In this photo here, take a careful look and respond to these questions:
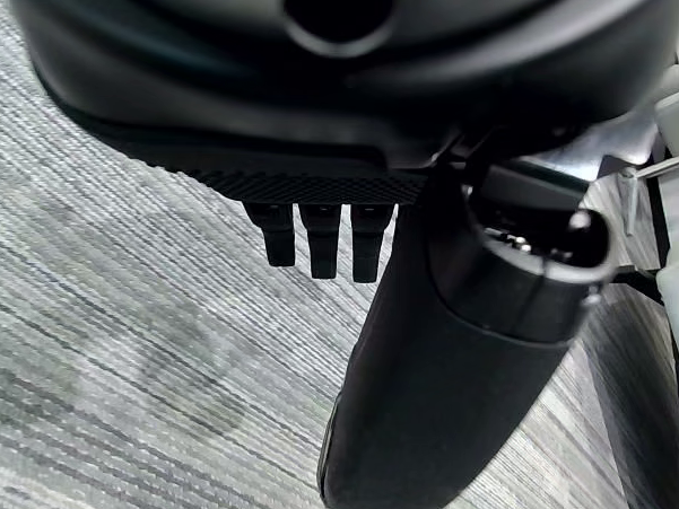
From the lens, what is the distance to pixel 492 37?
47mm

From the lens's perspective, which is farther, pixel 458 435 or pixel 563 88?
pixel 458 435

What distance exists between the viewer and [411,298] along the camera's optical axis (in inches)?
2.78

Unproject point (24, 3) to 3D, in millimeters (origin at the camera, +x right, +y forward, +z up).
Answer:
(-41, 46, 33)

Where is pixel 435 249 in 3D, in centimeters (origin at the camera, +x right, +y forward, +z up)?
(1.9, 6.6, 0.1)

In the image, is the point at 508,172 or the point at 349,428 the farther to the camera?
the point at 349,428

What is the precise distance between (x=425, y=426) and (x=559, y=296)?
4.3 centimetres

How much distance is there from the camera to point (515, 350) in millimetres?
65

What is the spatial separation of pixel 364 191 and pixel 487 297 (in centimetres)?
3.5

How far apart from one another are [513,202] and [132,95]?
0.218ft

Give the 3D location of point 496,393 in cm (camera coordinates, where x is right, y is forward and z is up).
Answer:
(3.3, 7.1, -2.9)

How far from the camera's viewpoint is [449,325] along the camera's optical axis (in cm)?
6.6

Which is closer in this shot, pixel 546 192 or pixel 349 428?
pixel 546 192

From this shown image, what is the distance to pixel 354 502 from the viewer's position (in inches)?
4.04

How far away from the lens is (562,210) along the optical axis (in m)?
0.063

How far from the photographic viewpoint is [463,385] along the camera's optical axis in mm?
71

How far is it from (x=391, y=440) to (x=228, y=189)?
2.89 inches

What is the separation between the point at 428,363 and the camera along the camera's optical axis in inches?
2.83

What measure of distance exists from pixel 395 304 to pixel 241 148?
44 millimetres

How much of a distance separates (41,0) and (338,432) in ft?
0.352

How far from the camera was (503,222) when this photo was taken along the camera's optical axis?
0.066 m
